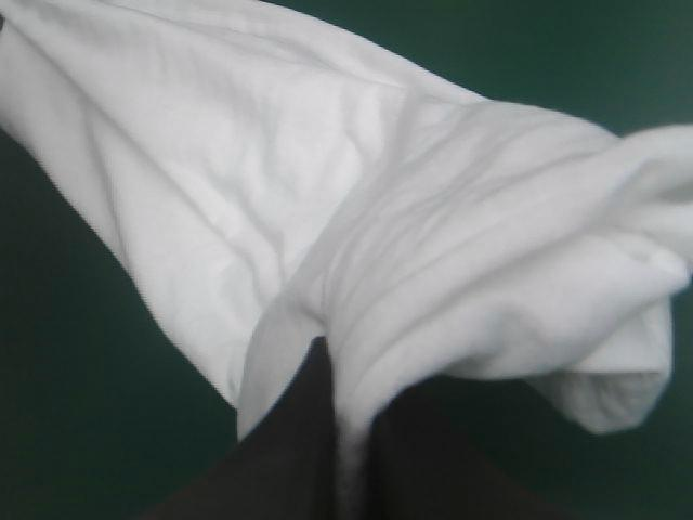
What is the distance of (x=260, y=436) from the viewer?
7.9 cm

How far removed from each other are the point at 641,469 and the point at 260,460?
14.6cm

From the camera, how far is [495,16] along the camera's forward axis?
219mm

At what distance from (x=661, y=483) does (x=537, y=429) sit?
0.04 m

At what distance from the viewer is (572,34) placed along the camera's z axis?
0.663 feet

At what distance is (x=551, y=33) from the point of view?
0.676 ft

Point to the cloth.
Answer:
[326,163]

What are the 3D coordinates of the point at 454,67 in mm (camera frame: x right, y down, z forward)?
(45, -69, 222)

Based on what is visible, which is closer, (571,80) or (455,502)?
(455,502)

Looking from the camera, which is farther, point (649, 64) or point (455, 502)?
point (649, 64)

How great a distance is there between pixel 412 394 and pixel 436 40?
0.583 feet

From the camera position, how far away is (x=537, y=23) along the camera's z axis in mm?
210

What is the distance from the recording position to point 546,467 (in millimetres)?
180

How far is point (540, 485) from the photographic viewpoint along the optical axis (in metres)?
0.18

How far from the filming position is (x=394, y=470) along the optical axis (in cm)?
7.1

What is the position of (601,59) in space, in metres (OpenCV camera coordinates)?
(0.093, -0.064, 0.195)

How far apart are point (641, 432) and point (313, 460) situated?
14.0 centimetres
